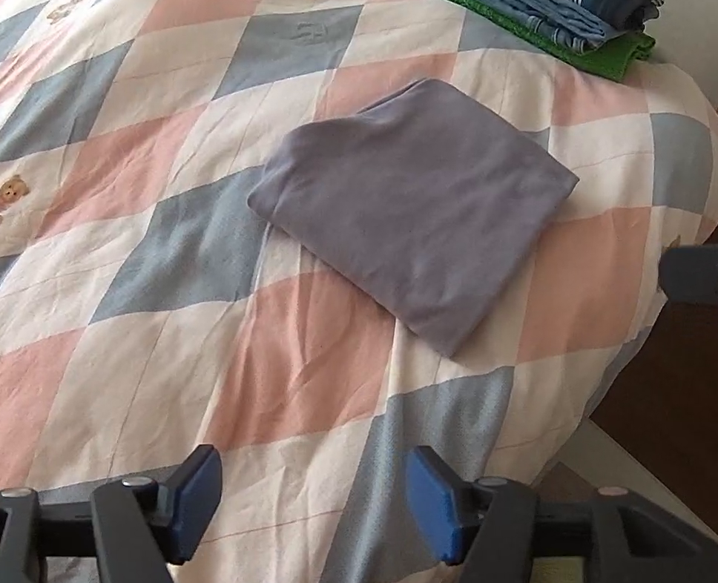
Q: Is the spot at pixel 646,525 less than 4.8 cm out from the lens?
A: no
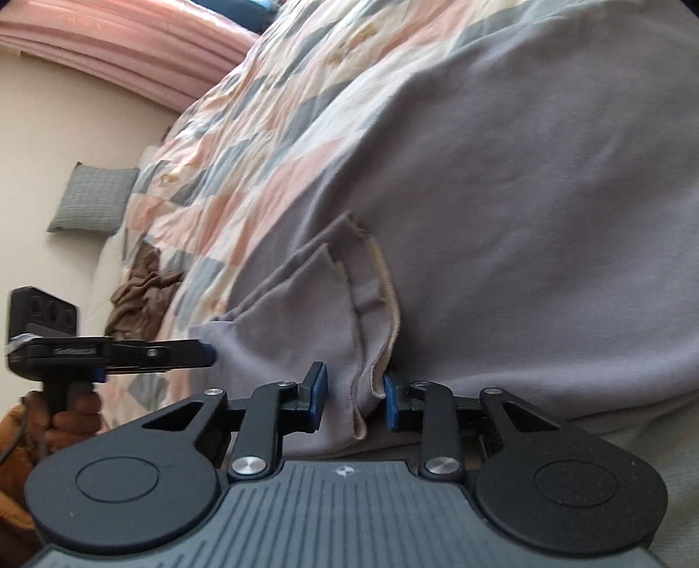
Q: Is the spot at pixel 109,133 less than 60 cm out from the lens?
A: no
